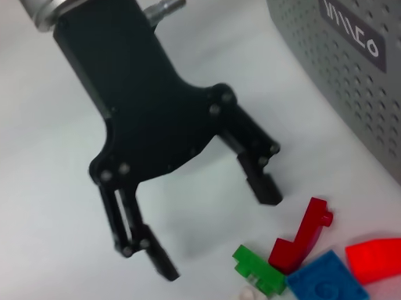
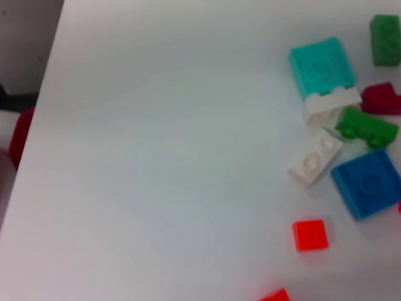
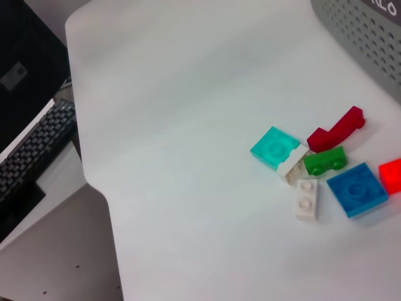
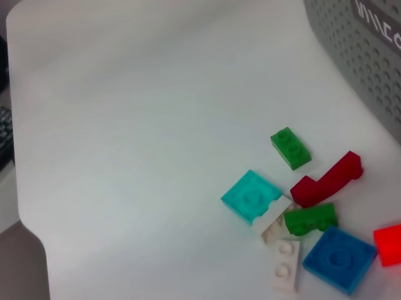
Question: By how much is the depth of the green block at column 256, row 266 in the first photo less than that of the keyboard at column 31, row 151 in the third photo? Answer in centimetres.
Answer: 56.2cm

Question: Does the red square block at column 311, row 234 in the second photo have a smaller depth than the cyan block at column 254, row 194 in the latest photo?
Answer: yep

